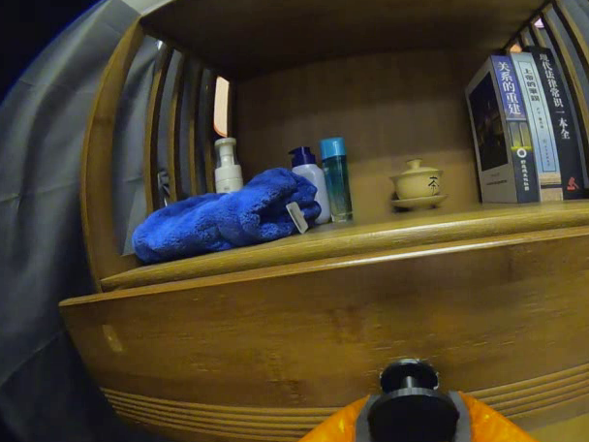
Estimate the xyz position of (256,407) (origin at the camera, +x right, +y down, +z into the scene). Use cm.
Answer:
(-3.5, 12.7, 16.7)

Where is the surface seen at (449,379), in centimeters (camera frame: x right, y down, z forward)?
(7.7, 9.7, 13.3)

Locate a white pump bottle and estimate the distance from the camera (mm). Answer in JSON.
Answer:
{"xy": [228, 168], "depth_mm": 522}

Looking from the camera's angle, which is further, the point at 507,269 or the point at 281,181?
the point at 281,181

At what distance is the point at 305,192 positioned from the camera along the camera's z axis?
39.7 cm

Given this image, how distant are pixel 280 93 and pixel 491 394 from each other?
25.88 inches

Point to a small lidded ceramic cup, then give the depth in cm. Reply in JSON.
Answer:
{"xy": [418, 183], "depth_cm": 45.4}

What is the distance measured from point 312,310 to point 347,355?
3.3 cm

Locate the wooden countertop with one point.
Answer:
(465, 224)

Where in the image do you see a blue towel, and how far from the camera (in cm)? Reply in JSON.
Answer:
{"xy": [224, 216], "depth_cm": 28.2}

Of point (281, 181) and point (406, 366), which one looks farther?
point (281, 181)

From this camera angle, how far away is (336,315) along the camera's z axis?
15.0 cm

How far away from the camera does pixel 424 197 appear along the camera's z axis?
454 millimetres

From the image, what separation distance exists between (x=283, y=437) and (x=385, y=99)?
607mm

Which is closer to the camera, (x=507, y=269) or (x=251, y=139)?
(x=507, y=269)

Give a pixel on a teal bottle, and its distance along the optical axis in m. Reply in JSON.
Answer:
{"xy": [335, 177], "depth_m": 0.498}

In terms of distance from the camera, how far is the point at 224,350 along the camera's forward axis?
17.3 cm

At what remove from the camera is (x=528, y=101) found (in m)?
0.309

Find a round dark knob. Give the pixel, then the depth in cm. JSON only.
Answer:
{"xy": [412, 409], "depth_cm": 9.5}

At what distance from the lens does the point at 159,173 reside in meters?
0.394

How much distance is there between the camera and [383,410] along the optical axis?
0.099 metres

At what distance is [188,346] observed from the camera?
0.184 meters

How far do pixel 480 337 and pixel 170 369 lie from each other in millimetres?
203
